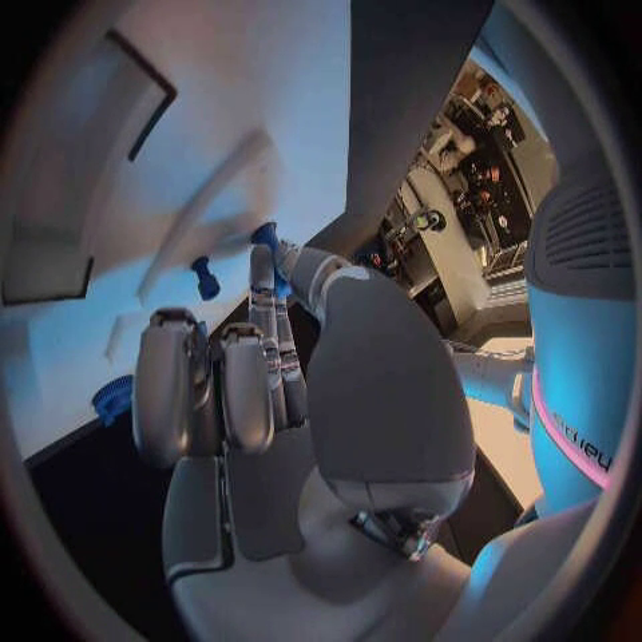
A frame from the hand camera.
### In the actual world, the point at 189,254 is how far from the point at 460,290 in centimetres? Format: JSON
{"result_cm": 317.7}

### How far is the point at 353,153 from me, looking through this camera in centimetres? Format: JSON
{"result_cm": 12.4}

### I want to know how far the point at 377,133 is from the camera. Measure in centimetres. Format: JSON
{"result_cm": 11.5}

